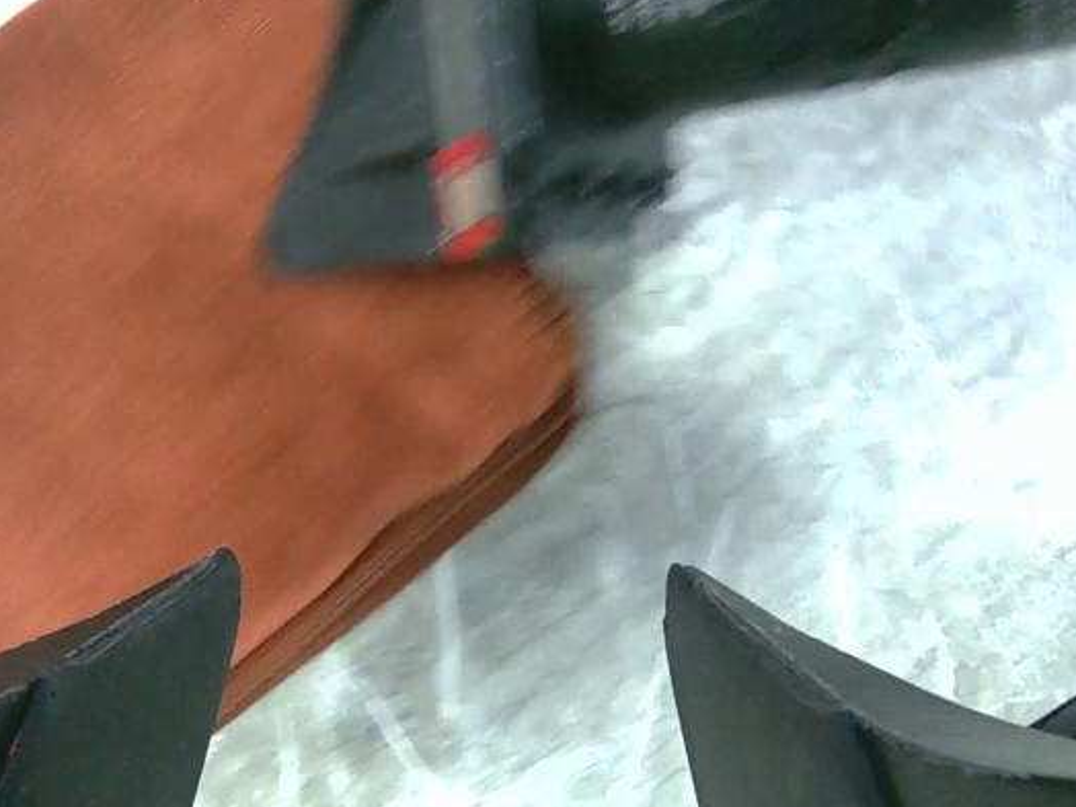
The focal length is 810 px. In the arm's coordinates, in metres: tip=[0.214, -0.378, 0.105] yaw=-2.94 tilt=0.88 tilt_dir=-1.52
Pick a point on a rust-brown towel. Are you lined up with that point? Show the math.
Rust-brown towel: pixel (81, 397)
Spot straight below the gripper: (411, 540)
Error right in the picture ≈ -0.090 m
Error up in the picture ≈ 0.040 m
Picture right, in the arm's axes = (cos(yaw), sin(yaw)) = (cos(-2.94), sin(-2.94)) = (-0.980, -0.200)
Picture up, in the arm's axes = (-sin(yaw), cos(yaw)) = (0.200, -0.980)
Move = error right × picture right + error up × picture up = -0.090 × (-0.980, -0.200) + 0.040 × (0.200, -0.980) = (0.096, -0.021) m
Target = tip + move = (0.214, -0.378) + (0.096, -0.021) = (0.310, -0.399) m
Distance to move = √(0.096² + (-0.021)²) = 0.098 m
Lined up (within 0.02 m)? 0.098 ≥ 0.02, so no
